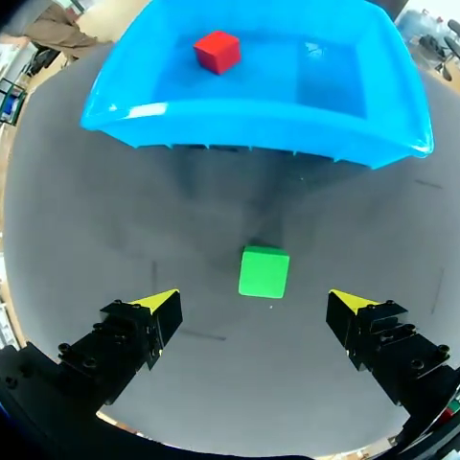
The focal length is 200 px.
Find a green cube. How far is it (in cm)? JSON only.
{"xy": [264, 273], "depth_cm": 12.6}
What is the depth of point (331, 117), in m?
0.082
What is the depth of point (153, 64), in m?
0.129
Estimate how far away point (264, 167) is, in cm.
15.3
